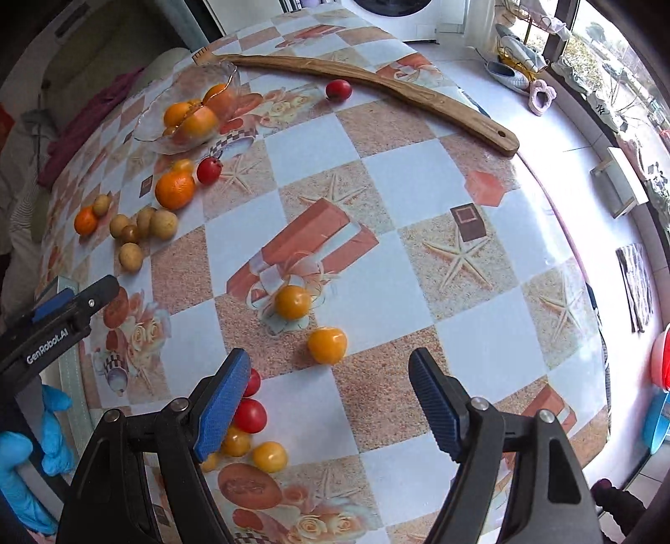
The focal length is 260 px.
Quick check: width of the yellow tomato in cm? Roughly is fine.
2
Which has more distance from the camera: the yellow tomato or the worktop?
worktop
